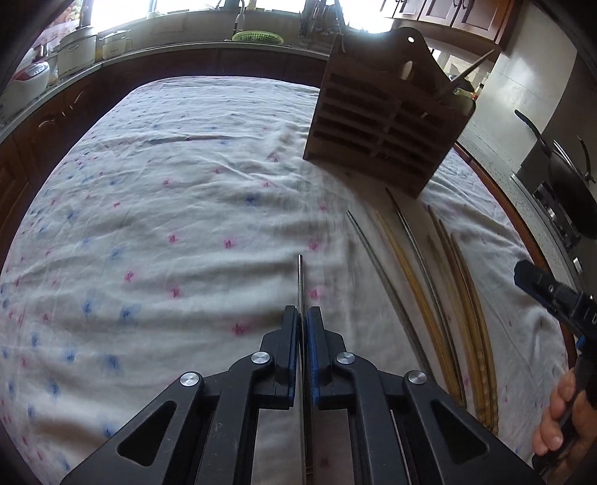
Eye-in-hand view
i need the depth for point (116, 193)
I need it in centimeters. Roughly 14.3 centimeters
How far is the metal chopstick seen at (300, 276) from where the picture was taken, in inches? Roughly 5.6 inches
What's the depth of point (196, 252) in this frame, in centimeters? Roughly 13.4 centimeters
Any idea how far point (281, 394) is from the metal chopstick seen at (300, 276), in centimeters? Roughly 8.7 centimeters
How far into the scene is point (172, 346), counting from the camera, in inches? Roughly 3.9 inches
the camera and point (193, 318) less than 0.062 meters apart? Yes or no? No
